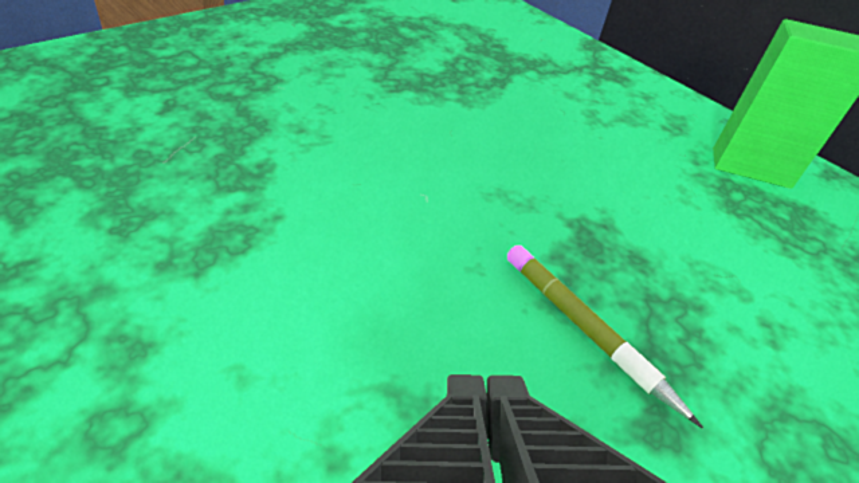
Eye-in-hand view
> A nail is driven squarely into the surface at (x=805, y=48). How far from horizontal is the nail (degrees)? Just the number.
1
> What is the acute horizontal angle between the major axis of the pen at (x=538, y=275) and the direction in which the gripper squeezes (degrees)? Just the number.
52
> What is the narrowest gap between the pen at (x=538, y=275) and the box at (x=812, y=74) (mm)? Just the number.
136
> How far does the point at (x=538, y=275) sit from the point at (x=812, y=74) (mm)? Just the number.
161
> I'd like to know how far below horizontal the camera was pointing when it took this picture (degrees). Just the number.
44
